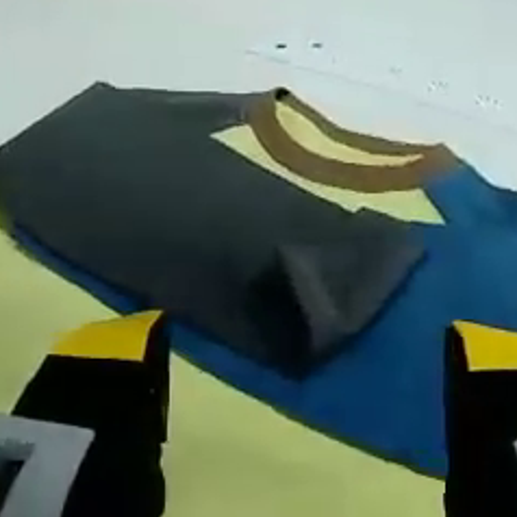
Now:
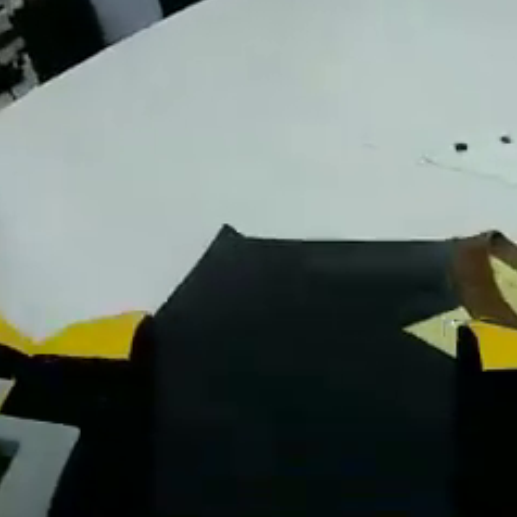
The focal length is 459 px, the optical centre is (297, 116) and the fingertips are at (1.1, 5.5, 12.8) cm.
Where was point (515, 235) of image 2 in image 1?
[302, 95]
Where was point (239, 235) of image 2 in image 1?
[110, 86]
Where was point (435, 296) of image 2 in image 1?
[233, 119]
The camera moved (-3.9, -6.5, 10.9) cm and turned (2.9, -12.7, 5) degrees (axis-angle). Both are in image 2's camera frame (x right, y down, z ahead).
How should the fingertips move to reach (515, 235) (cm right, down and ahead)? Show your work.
Match in image 1: (302, 95)
Lens distortion: too large to triangulate
Estimated depth ≈ 22.2 cm
Right of the camera ≈ 11.8 cm
Down from the camera ≈ 6.5 cm
Offset = (right, down, depth) - fingertips = (11.8, 6.5, 22.2) - (1.1, 5.5, 12.8) = (10.7, 1.0, 9.4) cm
Is that point where the fingertips would close? no
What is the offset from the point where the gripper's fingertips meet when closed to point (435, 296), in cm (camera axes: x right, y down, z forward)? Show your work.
Match in image 1: (233, 119)
Lens distortion: too large to triangulate
Estimated depth ≈ 19.5 cm
Right of the camera ≈ 6.4 cm
Down from the camera ≈ 8.4 cm
Offset = (right, down, depth) - fingertips = (6.4, 8.4, 19.5) - (1.1, 5.5, 12.8) = (5.3, 2.9, 6.7) cm
Is that point where the fingertips would close? no
